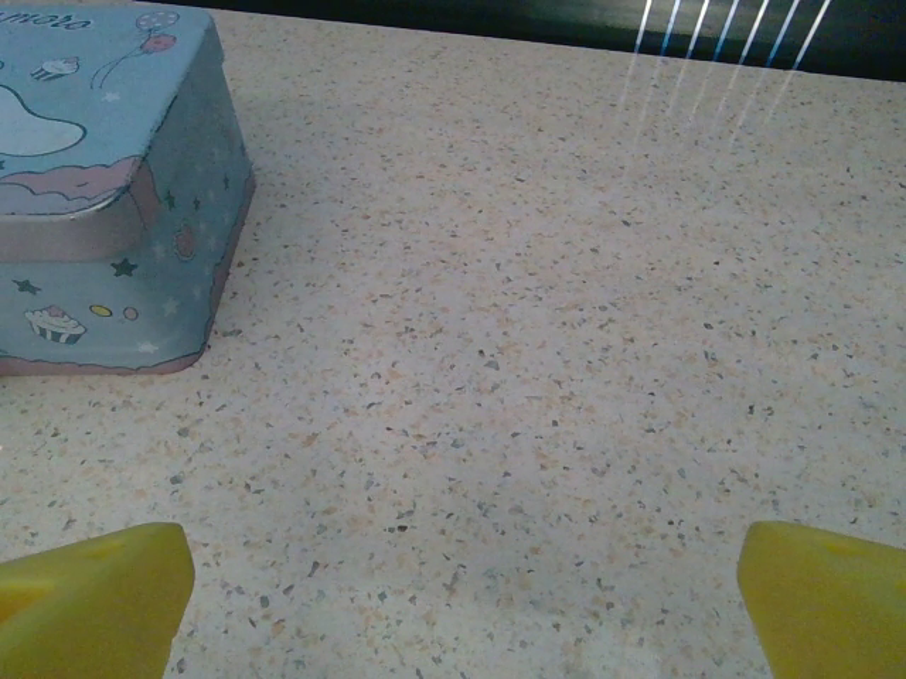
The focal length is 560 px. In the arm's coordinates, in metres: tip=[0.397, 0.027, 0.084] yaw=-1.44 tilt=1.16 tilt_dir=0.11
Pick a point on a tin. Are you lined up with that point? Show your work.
Tin: at (112, 211)
Where the gripper would land if it went straight down: (450, 648)
Offset right in the picture ≈ -0.095 m
Offset up in the picture ≈ 0.091 m
Picture right, in the arm's axes = (cos(yaw), sin(yaw)) = (cos(-1.44), sin(-1.44)) = (0.130, -0.991)
Picture up, in the arm's axes = (-sin(yaw), cos(yaw)) = (0.991, 0.130)
Move = offset right × picture right + offset up × picture up = -0.095 × (0.130, -0.991) + 0.091 × (0.991, 0.130) = (0.078, 0.106) m
Target = tip + move = (0.397, 0.027) + (0.078, 0.106) = (0.475, 0.133) m
Distance to move = √(0.078² + 0.106²) = 0.132 m
Lined up (within 0.02 m)? 0.132 ≥ 0.02, so no
